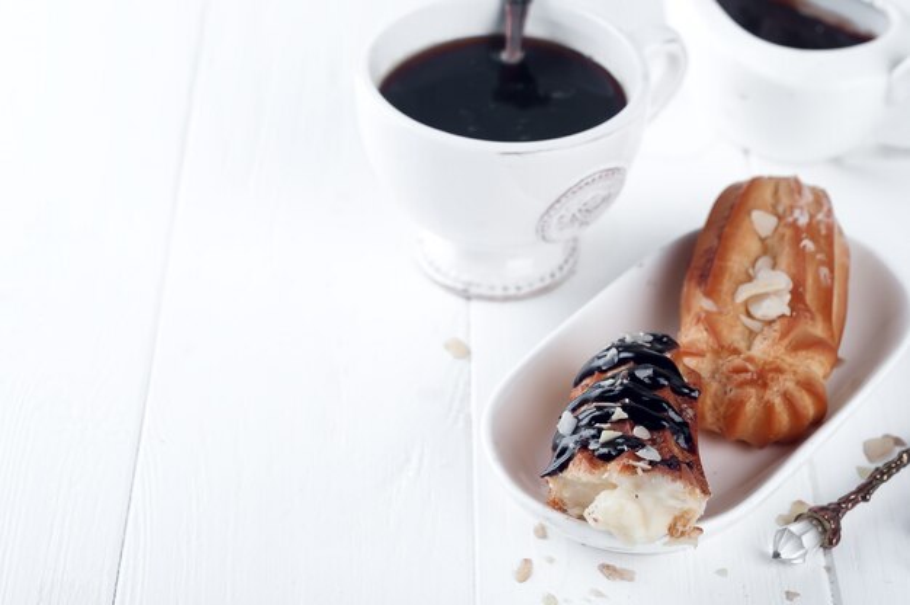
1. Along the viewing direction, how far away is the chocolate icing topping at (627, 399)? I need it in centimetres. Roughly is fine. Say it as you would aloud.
sixty-two centimetres
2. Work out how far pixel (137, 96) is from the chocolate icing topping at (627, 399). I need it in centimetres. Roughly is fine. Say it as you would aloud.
twenty-eight centimetres
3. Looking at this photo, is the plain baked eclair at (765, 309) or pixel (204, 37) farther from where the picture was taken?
pixel (204, 37)
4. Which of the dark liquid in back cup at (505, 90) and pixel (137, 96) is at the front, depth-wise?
the dark liquid in back cup at (505, 90)
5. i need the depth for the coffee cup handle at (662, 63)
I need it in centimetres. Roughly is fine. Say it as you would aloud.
seventy-two centimetres
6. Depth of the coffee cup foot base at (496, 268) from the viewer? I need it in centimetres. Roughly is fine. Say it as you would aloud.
seventy-one centimetres
